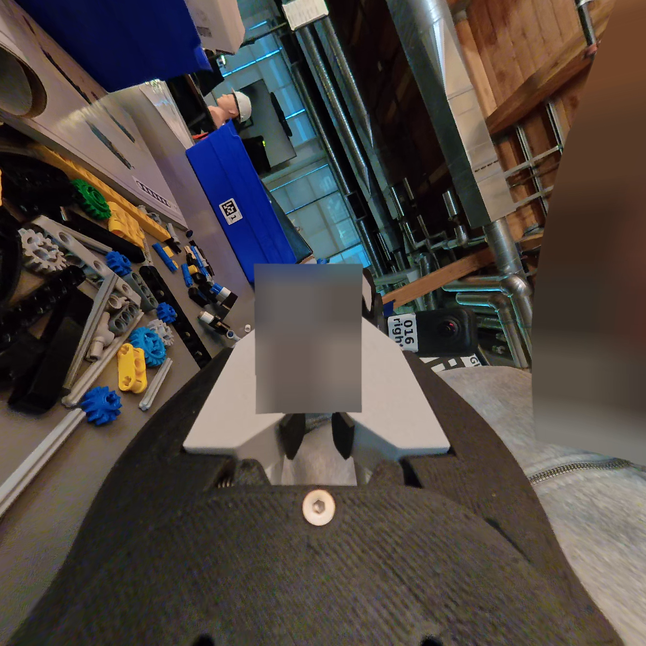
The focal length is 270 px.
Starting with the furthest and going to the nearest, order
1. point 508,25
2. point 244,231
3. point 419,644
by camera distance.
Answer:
point 508,25 > point 244,231 > point 419,644

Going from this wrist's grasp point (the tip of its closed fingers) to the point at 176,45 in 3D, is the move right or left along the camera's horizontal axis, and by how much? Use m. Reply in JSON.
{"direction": "left", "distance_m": 0.129}

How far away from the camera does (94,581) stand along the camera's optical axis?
42mm

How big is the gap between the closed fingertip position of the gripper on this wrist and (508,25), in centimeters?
382.8

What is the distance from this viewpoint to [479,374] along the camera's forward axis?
0.35m

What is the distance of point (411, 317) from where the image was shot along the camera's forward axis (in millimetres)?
268

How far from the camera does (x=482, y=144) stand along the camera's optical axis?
7.914 feet

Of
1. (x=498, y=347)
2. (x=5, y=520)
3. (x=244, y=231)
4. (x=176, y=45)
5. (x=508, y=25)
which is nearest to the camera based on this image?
(x=5, y=520)

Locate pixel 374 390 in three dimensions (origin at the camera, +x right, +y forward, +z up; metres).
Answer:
(0.015, 0.079, -0.020)

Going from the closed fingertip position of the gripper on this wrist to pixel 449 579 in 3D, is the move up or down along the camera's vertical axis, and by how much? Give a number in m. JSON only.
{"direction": "down", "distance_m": 0.054}

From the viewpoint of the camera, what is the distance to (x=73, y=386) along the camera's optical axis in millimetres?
98

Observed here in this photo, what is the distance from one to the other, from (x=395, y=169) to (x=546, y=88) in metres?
2.47

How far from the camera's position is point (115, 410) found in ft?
0.34

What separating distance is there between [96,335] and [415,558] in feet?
0.44

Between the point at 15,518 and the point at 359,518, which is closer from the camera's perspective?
the point at 359,518

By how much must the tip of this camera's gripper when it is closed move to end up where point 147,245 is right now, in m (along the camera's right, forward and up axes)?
(-0.125, 0.040, 0.041)

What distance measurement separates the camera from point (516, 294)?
95.52 inches

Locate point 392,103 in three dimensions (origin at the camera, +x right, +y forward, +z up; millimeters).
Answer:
(1000, 3921, 3171)

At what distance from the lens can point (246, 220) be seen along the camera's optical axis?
50.8cm

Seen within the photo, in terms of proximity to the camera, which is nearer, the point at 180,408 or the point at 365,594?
the point at 365,594

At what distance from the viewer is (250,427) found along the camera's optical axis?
6.8 centimetres

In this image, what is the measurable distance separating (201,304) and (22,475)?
0.611ft

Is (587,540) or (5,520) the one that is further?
(587,540)

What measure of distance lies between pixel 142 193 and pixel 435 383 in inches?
10.14

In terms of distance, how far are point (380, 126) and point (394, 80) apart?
0.77m

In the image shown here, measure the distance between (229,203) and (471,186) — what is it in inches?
107.83

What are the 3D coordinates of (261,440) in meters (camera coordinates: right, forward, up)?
(-0.015, 0.066, -0.029)
